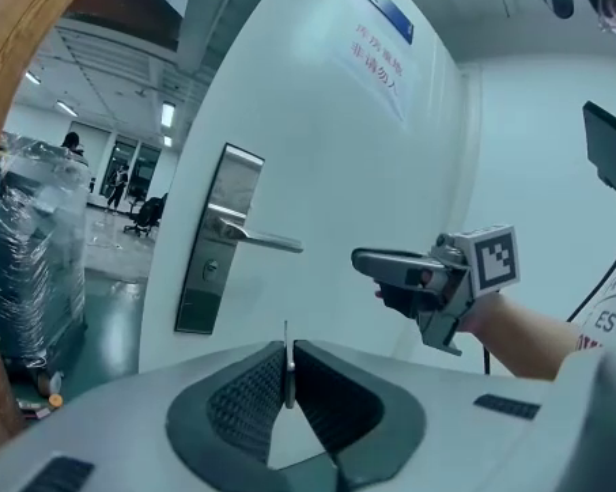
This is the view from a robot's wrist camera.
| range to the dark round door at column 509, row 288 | not in the image |
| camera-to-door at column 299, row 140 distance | 36.0 centimetres |
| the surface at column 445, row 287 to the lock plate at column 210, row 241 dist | 33.1 centimetres |
